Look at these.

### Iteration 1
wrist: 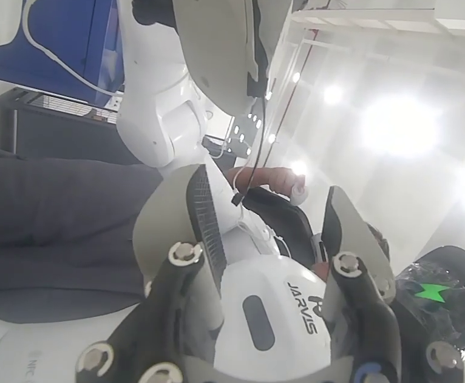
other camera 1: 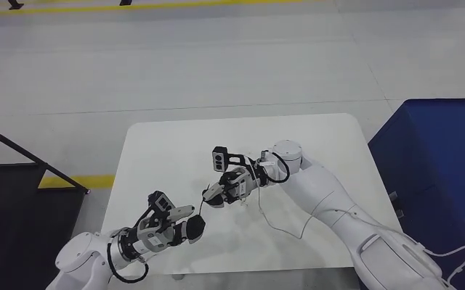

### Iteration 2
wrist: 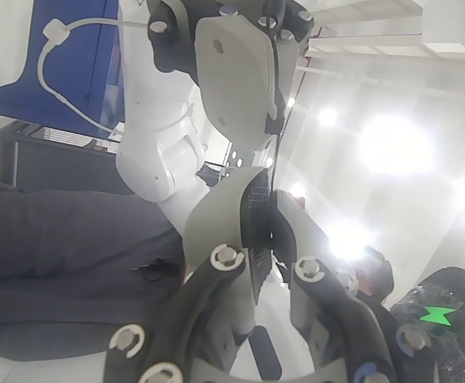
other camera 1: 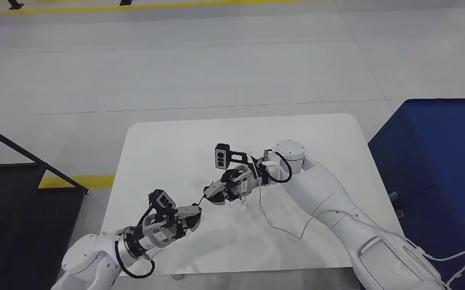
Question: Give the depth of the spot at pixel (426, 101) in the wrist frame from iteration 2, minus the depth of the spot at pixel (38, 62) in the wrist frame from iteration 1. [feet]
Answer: 14.7

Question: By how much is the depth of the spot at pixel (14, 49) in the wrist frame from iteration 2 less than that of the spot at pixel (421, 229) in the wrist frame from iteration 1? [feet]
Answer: 14.1


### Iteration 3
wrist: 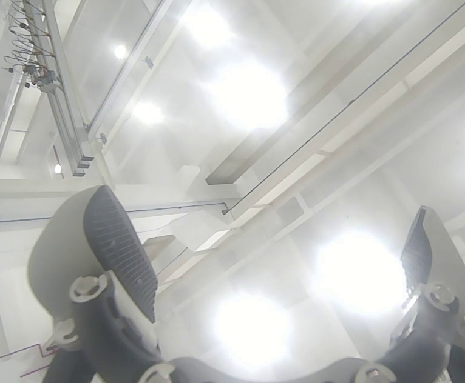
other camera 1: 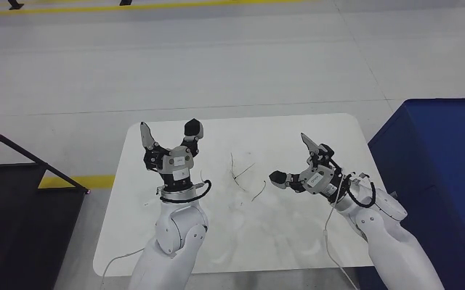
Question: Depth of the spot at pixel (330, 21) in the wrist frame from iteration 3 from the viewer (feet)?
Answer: 12.5

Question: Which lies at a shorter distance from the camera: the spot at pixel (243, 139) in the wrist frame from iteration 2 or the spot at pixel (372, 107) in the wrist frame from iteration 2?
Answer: spot at pixel (243, 139) in the wrist frame from iteration 2

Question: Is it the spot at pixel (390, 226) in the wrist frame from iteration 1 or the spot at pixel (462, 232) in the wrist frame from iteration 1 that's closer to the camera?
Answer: spot at pixel (462, 232) in the wrist frame from iteration 1

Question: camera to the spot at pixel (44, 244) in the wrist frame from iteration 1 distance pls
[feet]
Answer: 2.2

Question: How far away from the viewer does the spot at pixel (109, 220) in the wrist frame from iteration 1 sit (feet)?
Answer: 2.3

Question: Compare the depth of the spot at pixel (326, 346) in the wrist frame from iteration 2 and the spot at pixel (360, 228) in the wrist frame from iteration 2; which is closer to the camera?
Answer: spot at pixel (326, 346) in the wrist frame from iteration 2

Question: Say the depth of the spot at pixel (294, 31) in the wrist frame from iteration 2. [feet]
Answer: 0.5

